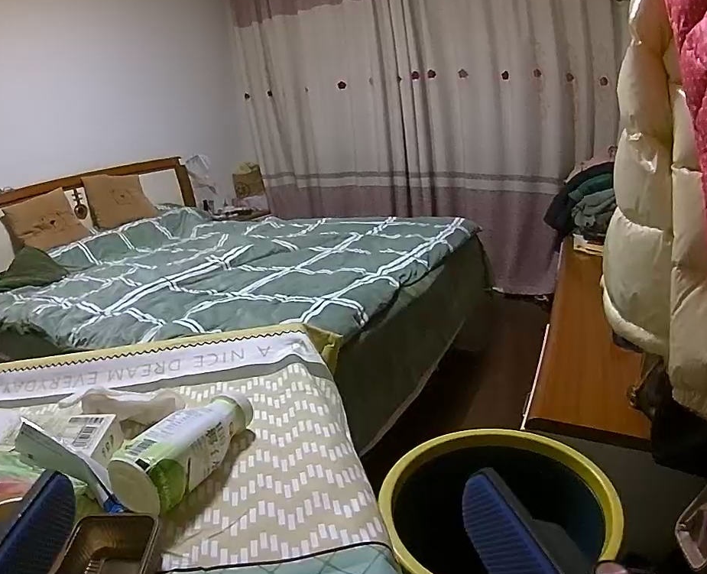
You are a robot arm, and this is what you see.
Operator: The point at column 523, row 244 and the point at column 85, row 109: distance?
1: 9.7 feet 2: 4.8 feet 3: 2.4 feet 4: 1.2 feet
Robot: 1
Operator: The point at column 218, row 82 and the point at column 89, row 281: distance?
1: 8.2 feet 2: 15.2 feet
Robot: 1
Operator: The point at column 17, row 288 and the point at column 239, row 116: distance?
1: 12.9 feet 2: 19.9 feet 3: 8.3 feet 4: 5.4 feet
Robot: 3
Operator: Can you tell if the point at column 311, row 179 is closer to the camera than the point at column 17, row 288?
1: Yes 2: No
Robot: 2
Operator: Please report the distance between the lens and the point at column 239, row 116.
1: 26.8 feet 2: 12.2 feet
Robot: 2
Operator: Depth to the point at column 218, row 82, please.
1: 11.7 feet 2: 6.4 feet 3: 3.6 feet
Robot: 1
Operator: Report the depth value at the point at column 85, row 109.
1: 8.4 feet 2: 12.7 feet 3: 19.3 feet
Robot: 1
